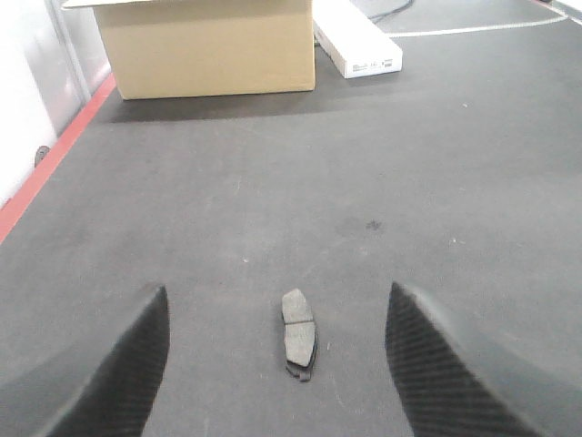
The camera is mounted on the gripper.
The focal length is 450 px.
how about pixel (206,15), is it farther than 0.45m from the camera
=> yes
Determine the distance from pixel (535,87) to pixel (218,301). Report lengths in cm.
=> The distance is about 84.0cm.
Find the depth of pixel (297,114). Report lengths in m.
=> Pixel (297,114) sits about 0.940m away.
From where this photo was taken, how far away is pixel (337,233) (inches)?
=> I'd estimate 24.4in.
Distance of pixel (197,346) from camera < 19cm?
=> no
